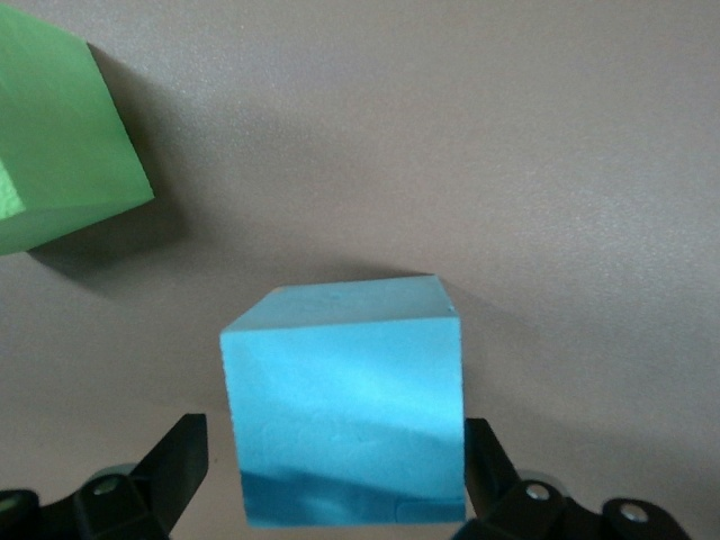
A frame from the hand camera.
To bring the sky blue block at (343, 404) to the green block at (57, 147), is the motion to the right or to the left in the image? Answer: left
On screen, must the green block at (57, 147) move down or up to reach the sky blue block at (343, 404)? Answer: down
